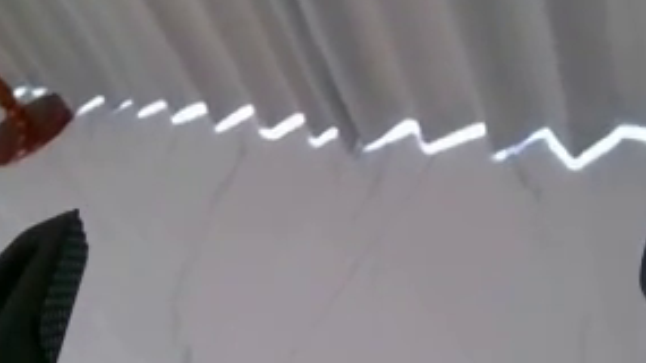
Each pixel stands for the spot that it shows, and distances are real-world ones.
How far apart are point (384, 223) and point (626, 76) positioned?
22.09 inches

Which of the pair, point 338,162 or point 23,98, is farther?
point 23,98

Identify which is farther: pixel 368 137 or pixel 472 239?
pixel 368 137

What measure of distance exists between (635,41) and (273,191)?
2.973 ft

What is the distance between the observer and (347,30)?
163.6cm

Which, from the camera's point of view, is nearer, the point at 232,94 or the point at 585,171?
the point at 585,171

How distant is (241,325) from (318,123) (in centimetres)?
59.1

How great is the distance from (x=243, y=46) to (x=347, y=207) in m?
0.510

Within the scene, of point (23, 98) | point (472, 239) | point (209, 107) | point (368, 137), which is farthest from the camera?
point (23, 98)

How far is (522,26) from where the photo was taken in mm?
1423

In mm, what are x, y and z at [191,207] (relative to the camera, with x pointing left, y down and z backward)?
(352, 74, -1957)

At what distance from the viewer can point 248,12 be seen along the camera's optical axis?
5.806ft

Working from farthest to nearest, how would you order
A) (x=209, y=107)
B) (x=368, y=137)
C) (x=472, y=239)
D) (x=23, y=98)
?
(x=23, y=98) > (x=209, y=107) > (x=368, y=137) > (x=472, y=239)

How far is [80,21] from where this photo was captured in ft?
7.291

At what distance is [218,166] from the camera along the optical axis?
2067mm

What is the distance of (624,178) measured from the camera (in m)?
1.445

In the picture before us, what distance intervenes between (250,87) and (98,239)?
1.940ft

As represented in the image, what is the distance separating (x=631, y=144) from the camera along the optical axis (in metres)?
1.494

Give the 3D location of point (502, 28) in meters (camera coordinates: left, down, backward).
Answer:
(-0.344, -0.290, -1.443)

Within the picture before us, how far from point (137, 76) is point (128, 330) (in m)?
0.910

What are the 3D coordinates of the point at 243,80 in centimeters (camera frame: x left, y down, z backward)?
(21.3, -26.6, -199.3)

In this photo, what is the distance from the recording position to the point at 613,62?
4.558ft

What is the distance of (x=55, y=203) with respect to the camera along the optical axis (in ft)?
7.361
